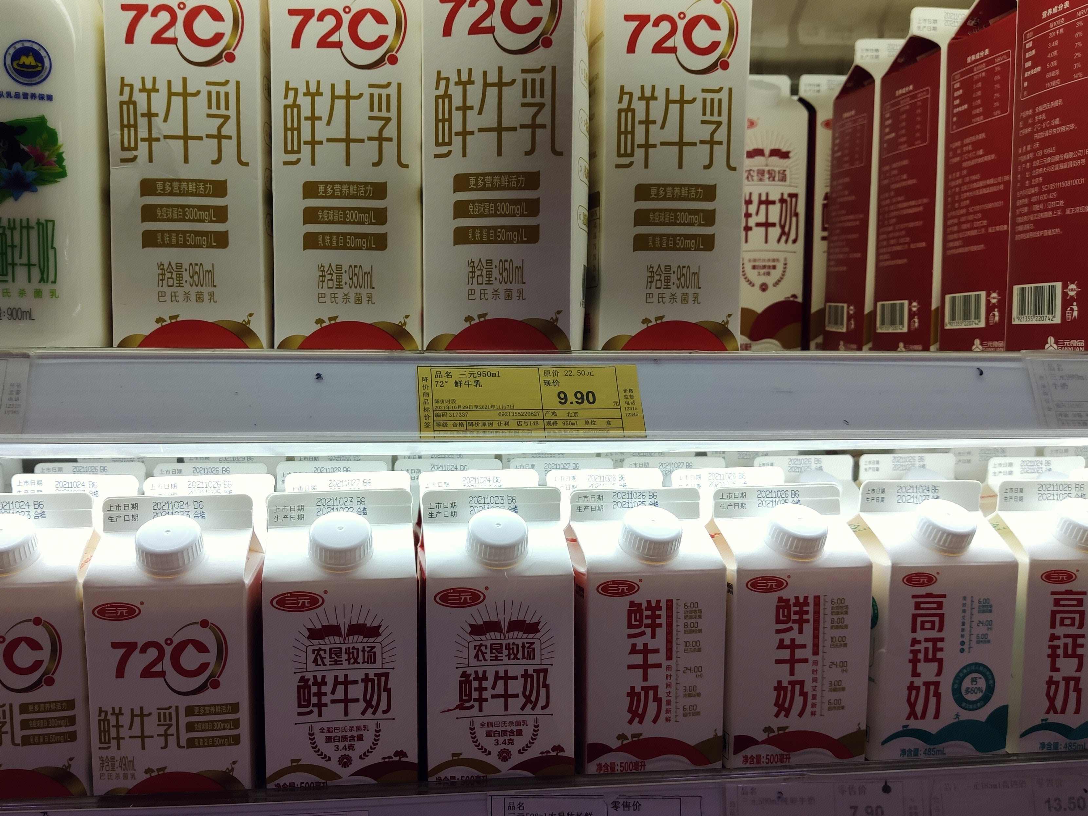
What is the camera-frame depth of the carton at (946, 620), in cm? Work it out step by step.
Edge pixels: (932, 479), (947, 755)
Real span parallel to the image plane ~ 15.0 cm
Span in pixels = sqrt((947 - 932)**2 + (755 - 479)**2) = 276 px
Focal length ~ 980 px
Distance = focal length * real span / span in pixels = 980 * 15.0 / 276 = 53.3 cm
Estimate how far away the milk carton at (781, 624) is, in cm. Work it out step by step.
Edge pixels: (784, 484), (801, 764)
Real span parallel to the image plane ~ 14.9 cm
Span in pixels = sqrt((801 - 784)**2 + (764 - 484)**2) = 281 px
Distance = focal length * real span / span in pixels = 980 * 14.9 / 281 = 52.0 cm
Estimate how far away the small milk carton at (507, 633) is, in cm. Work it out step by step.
Edge pixels: (496, 487), (503, 777)
Real span parallel to the image plane ~ 14.8 cm
Span in pixels = sqrt((503 - 496)**2 + (777 - 487)**2) = 290 px
Distance = focal length * real span / span in pixels = 980 * 14.8 / 290 = 50.0 cm
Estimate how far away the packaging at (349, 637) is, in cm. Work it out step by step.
Edge pixels: (338, 490), (340, 785)
Real span parallel to the image plane ~ 14.8 cm
Span in pixels = sqrt((340 - 338)**2 + (785 - 490)**2) = 295 px
Distance = focal length * real span / span in pixels = 980 * 14.8 / 295 = 49.2 cm
